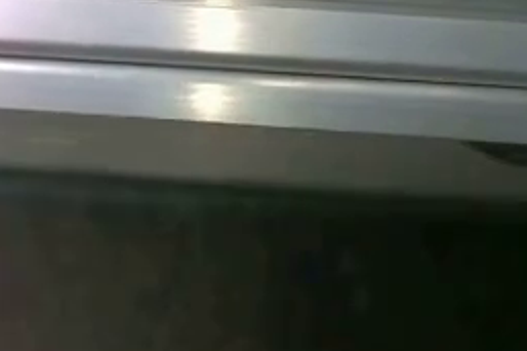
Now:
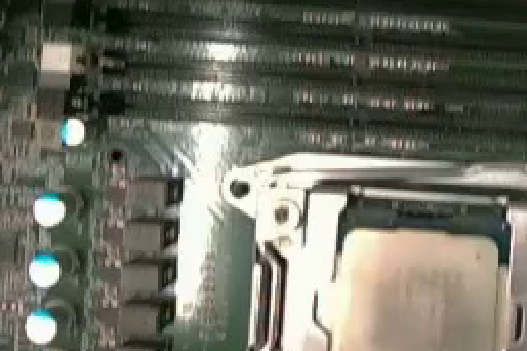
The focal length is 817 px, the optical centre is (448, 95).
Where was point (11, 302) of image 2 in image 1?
out of view
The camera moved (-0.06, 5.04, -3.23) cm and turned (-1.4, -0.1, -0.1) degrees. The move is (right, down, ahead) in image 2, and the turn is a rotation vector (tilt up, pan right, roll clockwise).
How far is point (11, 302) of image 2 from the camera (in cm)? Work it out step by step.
In image 1: out of view, so can't triangulate
Depth by eye ≈ 20.4 cm
